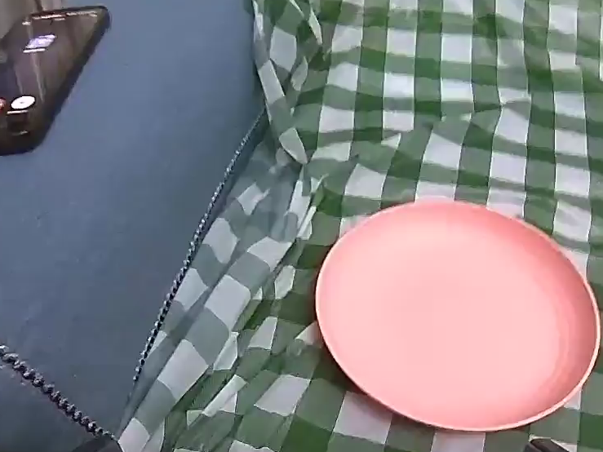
1. Edge to edge, how wide is the pink plate (centimetres)? Roughly is fine. Spell it out.
Twenty centimetres
2. Give an estimate of the distance between the phone at column 4, row 110 and the pink plate at column 453, row 312. Use centimetres. Roughly is fine. Spell it out.
Thirty-two centimetres
3. Pick the nearer of the pink plate and the blue cushion at column 17, row 338.
The blue cushion
